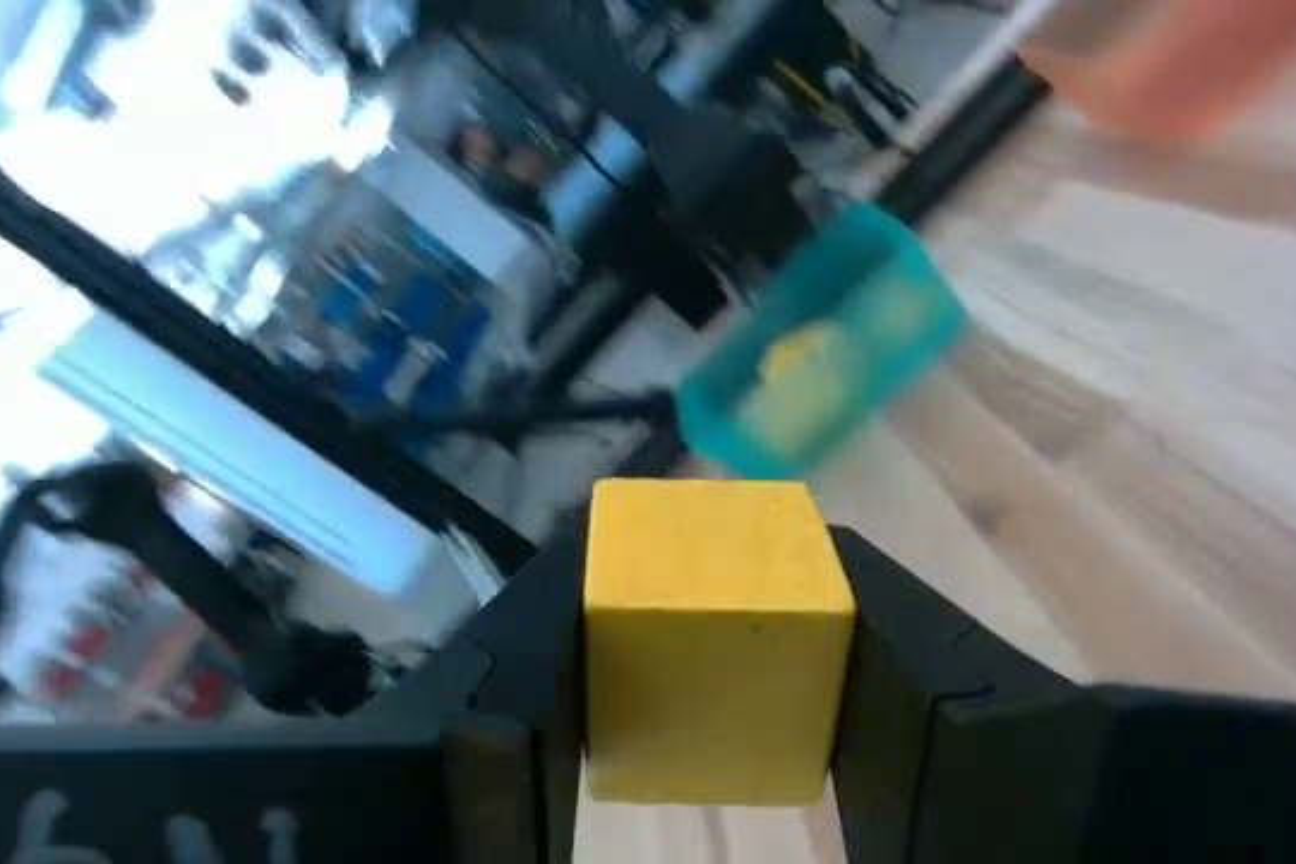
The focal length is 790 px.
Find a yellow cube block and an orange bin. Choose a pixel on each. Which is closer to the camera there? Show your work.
Yellow cube block: pixel (706, 630), depth ≈ 8.2 cm
Orange bin: pixel (1196, 58), depth ≈ 41.1 cm
Comparison: 8.2 < 41.1
Closer: yellow cube block
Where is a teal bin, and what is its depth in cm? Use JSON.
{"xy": [822, 337], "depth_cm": 47.2}
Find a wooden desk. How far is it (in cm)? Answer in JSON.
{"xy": [1167, 433], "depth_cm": 31.4}
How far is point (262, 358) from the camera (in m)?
0.630
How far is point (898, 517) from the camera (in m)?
0.411
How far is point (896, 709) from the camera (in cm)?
6.8
